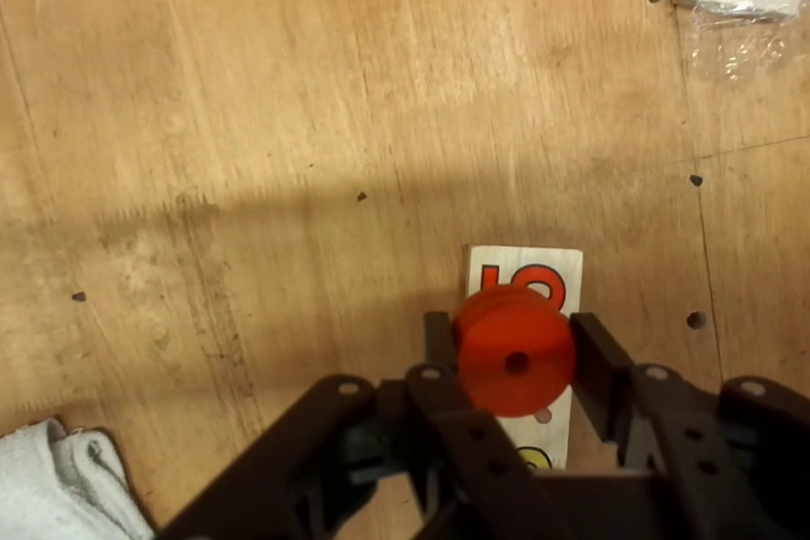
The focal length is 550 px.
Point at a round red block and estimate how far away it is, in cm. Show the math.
Position in the image: (499, 390)
Endpoints: (507, 285), (523, 416)
Apparent size = √((523 − 507)² + (416 − 285)²) = 132 px
Real size ≈ 4.0 cm
Depth = focal length × real size / apparent size = 550 × 4.0 / 132 = 16.7 cm
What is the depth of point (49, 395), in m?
0.269
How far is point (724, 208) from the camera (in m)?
0.271
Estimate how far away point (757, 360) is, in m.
0.281
